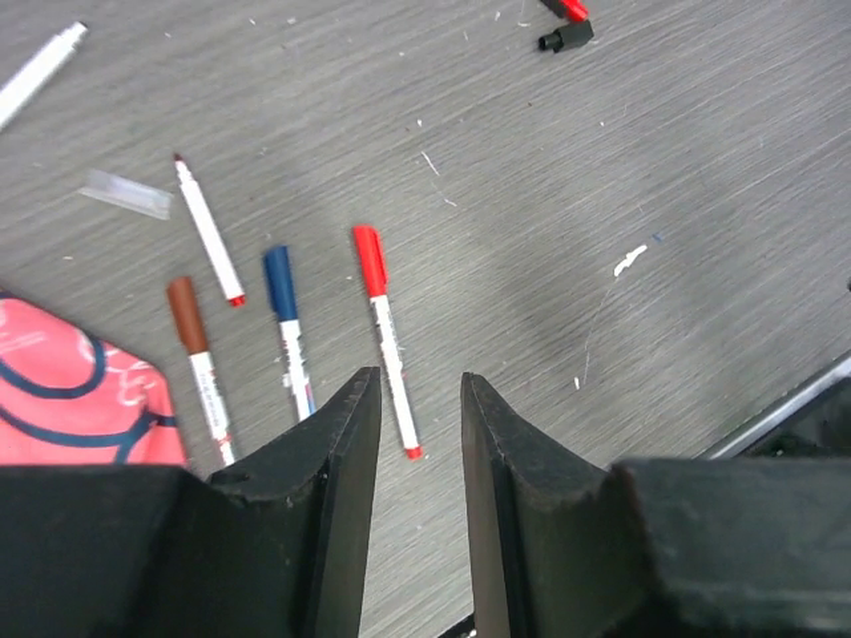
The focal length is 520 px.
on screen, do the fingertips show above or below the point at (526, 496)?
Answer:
Above.
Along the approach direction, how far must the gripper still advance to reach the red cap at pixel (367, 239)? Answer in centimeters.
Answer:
~14.4 cm.
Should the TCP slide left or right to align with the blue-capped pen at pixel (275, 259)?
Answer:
Left.
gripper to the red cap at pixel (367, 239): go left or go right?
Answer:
Left.
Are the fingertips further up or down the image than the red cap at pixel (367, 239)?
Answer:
Down.
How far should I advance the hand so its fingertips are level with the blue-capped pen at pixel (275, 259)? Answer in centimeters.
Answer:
~12.7 cm.
